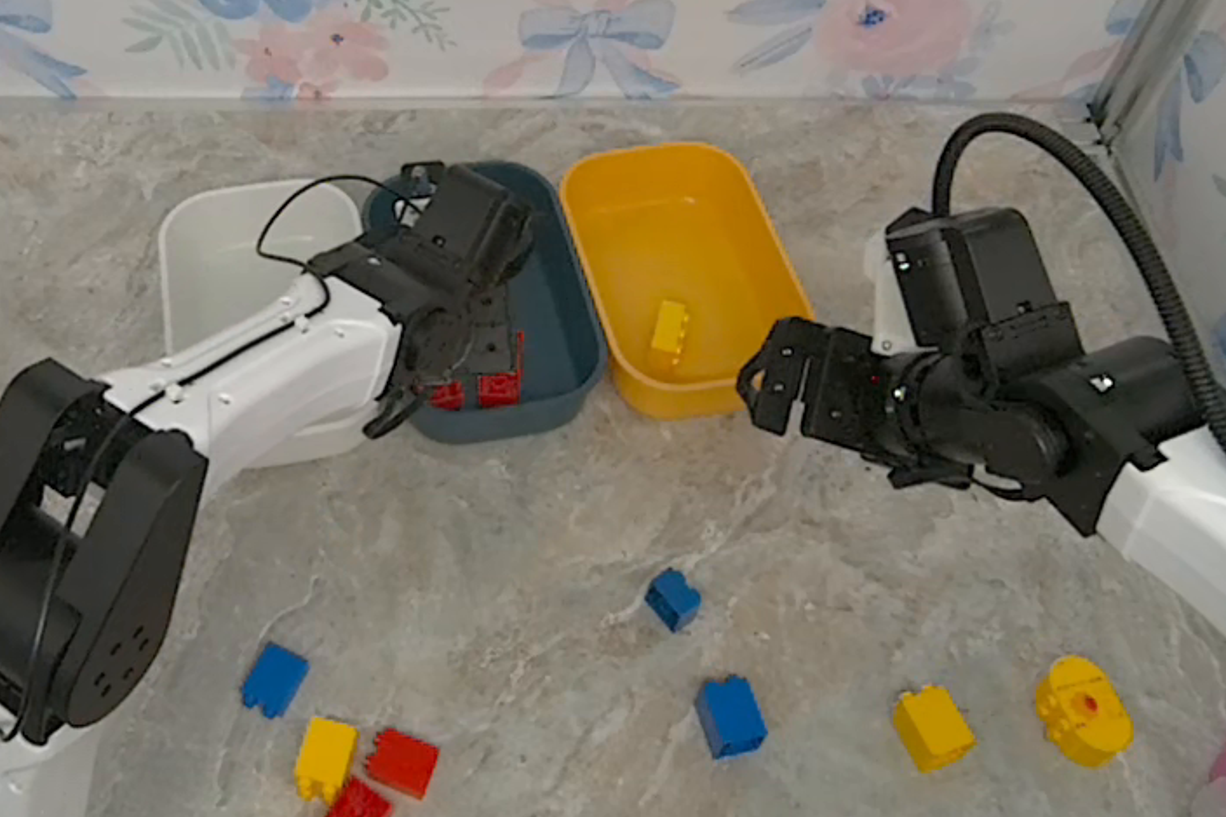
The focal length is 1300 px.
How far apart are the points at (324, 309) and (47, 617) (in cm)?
22.8
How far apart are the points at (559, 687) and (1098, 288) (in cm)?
58.8
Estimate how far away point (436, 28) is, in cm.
120.8
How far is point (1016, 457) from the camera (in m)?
0.58
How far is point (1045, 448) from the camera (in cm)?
55.9
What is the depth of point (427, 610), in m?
0.92
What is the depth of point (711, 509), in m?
0.97
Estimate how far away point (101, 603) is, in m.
0.51
